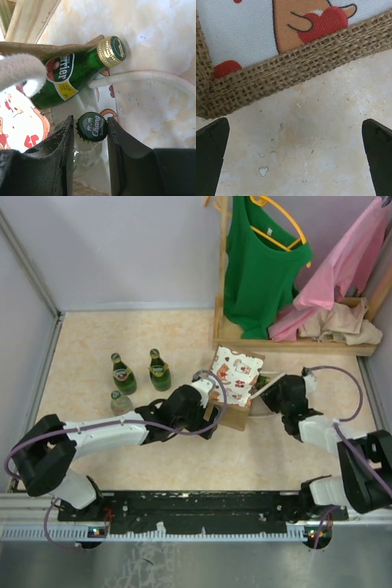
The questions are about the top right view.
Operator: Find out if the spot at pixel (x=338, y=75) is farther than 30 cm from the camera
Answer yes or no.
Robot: no
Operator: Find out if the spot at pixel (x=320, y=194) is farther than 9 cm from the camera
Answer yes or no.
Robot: yes
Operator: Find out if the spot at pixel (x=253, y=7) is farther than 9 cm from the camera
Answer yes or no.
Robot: yes
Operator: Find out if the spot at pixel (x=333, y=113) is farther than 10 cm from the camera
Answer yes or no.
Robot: yes
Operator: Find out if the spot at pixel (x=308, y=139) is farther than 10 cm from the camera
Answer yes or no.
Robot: yes
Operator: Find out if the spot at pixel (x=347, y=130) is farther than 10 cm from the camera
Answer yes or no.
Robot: yes
